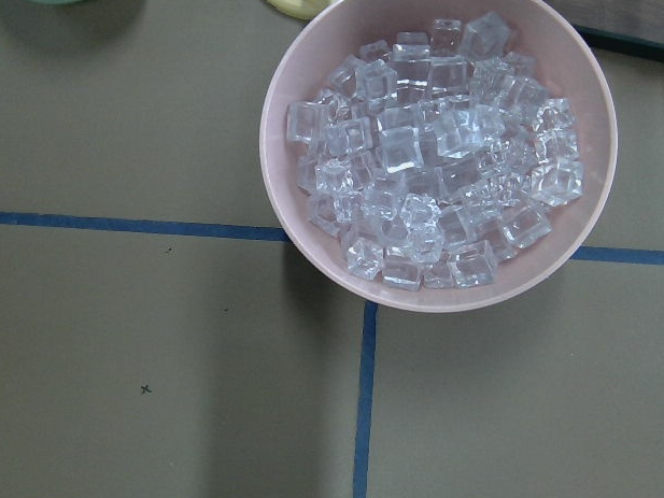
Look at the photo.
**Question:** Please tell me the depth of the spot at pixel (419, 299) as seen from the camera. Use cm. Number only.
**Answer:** 30.3

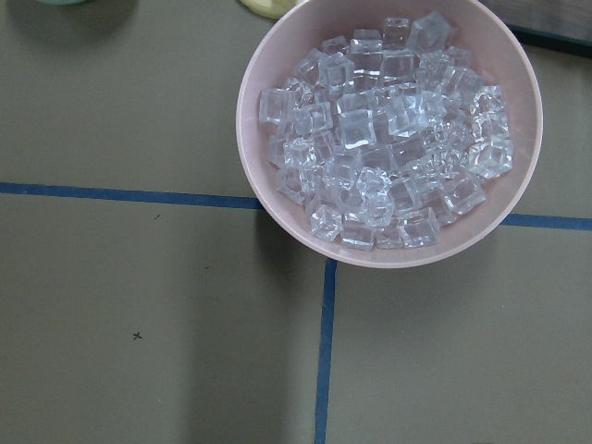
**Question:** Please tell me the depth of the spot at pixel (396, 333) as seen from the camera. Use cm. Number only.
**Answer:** 36.7

